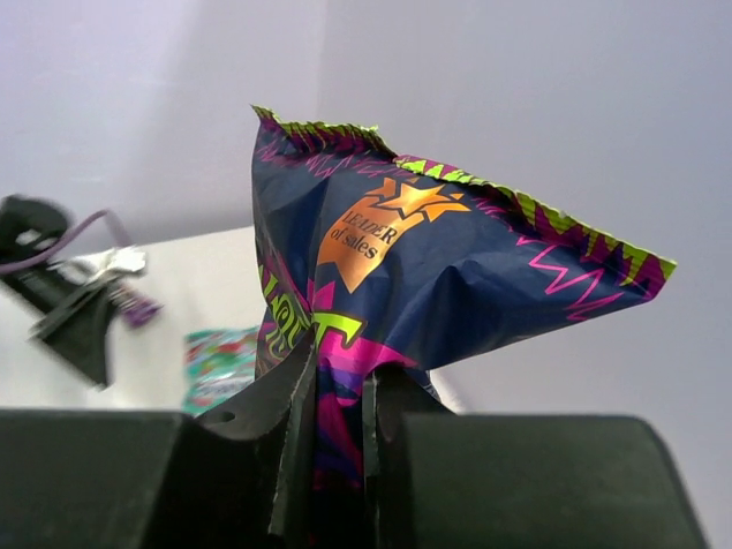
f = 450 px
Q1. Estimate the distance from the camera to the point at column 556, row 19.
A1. approx. 48.9 centimetres

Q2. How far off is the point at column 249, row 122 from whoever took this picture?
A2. approx. 95.5 centimetres

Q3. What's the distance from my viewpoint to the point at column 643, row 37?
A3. approx. 41.7 centimetres

